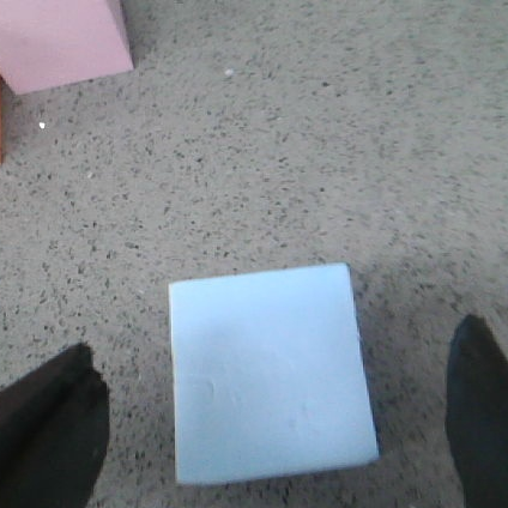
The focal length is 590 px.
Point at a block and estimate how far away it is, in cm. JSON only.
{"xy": [271, 394], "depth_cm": 17.7}
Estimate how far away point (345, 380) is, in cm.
17.8
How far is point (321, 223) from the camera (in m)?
0.262
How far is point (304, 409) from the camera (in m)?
0.175
